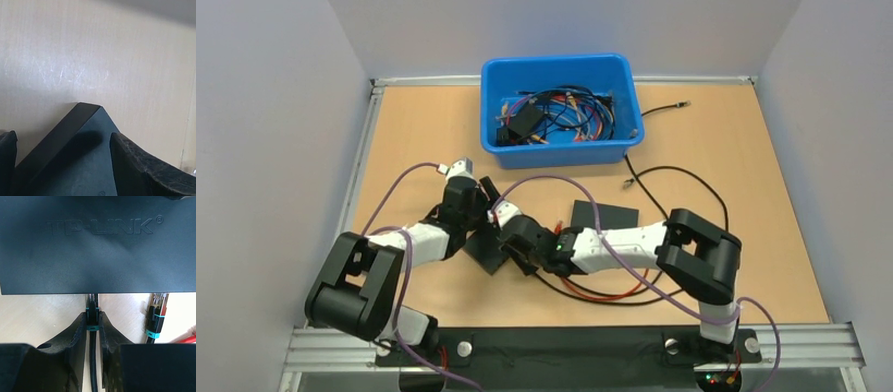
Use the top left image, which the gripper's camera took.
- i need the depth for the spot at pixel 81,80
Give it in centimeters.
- 17.1cm.
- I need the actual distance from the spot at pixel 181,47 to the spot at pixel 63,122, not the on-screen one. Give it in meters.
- Roughly 0.130m in a straight line.
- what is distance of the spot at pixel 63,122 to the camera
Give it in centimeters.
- It's 16.0cm away.
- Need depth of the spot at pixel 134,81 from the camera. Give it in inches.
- It's roughly 7.9in from the lens.
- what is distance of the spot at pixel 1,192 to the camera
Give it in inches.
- Around 4.6in.
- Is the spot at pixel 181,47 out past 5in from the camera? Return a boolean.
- True
